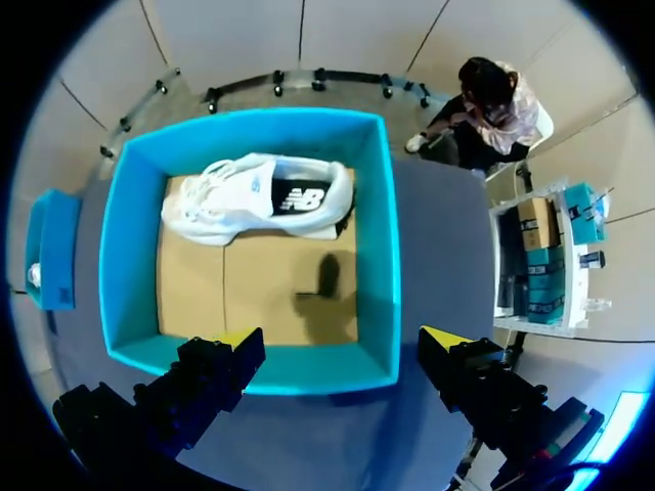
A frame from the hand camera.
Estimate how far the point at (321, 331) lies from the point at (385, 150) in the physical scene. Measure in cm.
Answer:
26.3
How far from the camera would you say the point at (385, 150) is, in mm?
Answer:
214
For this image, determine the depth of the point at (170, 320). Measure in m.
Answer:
0.268
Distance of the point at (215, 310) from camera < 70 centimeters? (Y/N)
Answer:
Y
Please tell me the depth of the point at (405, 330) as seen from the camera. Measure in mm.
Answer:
340
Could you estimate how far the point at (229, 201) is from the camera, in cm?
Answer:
21.6
